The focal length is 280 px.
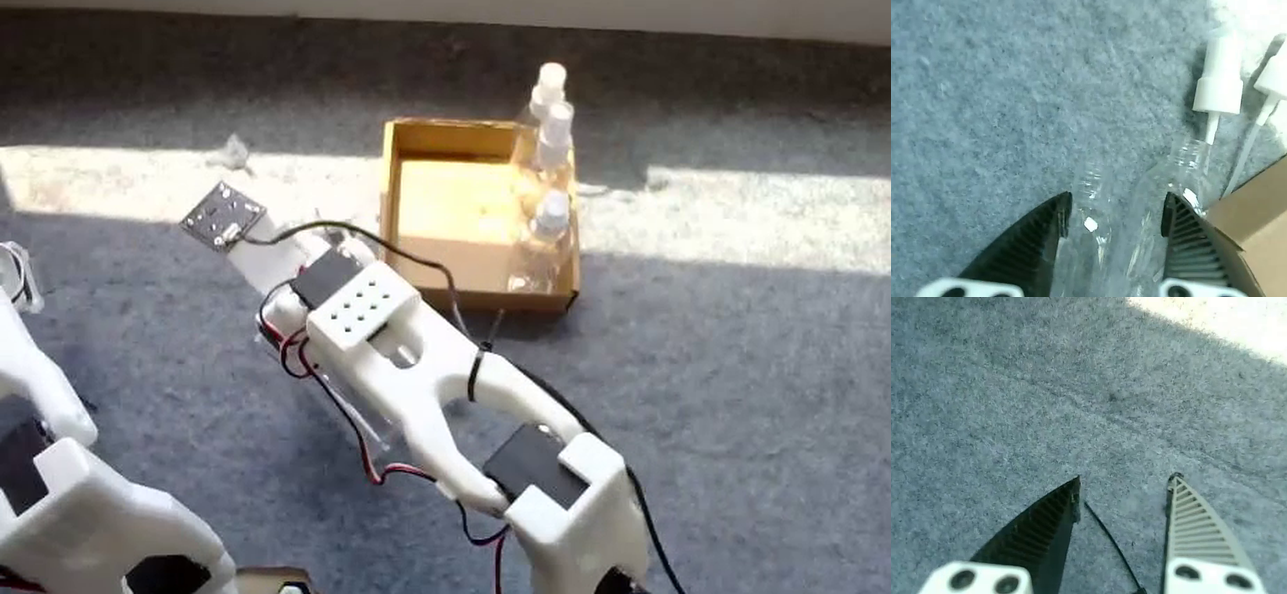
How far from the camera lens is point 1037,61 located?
0.501 ft

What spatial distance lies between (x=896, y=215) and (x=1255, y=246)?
0.187 meters

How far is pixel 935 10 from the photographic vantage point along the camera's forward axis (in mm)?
149

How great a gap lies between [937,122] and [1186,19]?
14.8cm

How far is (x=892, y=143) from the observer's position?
0.509ft

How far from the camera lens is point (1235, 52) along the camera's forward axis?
5.46 inches

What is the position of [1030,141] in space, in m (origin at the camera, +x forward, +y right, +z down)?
(0.157, -0.037, -0.004)

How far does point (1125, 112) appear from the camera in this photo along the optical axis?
0.515 ft

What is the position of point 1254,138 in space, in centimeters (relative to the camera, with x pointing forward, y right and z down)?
(16.0, 9.0, -0.6)

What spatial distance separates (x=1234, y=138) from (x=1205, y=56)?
4.9 cm

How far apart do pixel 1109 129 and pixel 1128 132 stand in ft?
0.036

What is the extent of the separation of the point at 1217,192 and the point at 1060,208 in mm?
98

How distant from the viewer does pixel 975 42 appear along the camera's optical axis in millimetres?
151

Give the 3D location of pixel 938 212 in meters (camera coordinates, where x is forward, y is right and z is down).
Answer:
(0.160, -0.090, 0.036)

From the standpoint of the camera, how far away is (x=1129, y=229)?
16.4 cm

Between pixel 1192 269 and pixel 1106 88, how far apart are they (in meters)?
0.103

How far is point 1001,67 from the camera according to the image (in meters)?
0.153

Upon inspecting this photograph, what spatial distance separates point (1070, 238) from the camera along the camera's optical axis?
0.164 metres
